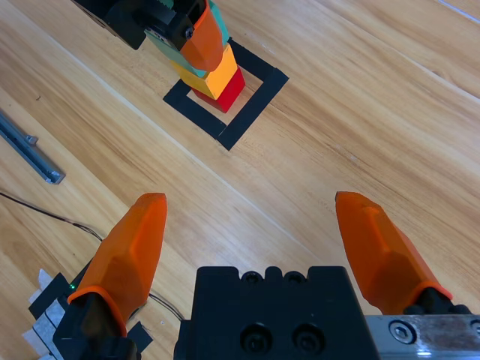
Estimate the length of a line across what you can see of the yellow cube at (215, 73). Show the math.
Physical size ≈ 5.1 cm
Endpoints: (186, 83), (237, 66)
Apparent size = √((237 − 186)² + (83 − 66)²) = 54 px
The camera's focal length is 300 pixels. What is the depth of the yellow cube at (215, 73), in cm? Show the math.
Depth = focal length × physical size / apparent size = 300 × 5.1 / 54 = 28.3 cm
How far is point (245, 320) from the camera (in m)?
0.07
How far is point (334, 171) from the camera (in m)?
0.30
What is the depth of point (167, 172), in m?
0.33
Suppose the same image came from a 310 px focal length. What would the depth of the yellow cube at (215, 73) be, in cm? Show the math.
Depth = focal length × physical size / apparent size = 310 × 5.1 / 54 = 29.3 cm
